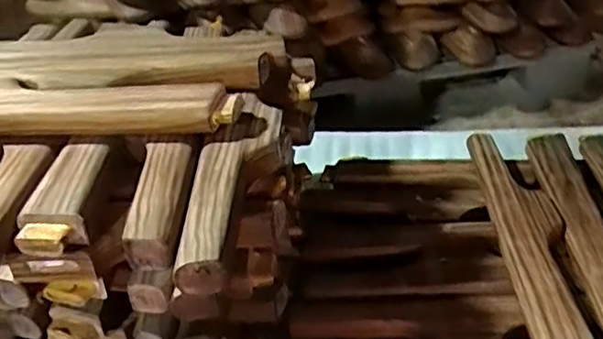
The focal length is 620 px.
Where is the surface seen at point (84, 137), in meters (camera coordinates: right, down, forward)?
(-0.246, -0.036, 0.705)

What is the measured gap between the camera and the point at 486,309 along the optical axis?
815mm

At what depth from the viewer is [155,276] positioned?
1.996 ft

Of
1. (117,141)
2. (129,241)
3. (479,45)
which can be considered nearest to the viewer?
(129,241)

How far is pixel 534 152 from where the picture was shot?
3.497 ft

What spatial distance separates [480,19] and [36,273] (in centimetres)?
142.6

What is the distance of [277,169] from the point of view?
674 mm

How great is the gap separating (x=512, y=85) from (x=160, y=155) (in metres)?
1.48

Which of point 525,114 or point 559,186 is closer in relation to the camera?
point 559,186

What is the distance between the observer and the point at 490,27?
171.8cm

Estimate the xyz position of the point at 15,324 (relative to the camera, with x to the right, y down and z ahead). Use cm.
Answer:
(-33.5, 18.2, 72.7)

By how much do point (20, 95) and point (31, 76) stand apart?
1.94 inches

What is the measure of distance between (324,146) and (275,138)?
1.960 ft

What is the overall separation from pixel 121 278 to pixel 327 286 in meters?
0.32

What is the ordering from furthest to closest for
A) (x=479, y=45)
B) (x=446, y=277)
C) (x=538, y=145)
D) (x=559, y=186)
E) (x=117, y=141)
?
(x=479, y=45)
(x=538, y=145)
(x=559, y=186)
(x=446, y=277)
(x=117, y=141)

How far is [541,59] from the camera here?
71.84 inches

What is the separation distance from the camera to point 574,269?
86.9 centimetres

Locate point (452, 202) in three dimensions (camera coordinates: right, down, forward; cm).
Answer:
(25.2, 5.4, 103.8)

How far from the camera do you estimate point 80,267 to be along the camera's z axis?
0.62 meters

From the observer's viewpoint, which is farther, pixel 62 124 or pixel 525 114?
pixel 525 114

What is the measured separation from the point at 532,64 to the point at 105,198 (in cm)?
151.2

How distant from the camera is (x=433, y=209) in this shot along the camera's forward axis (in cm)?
101.8

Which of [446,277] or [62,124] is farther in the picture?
[446,277]
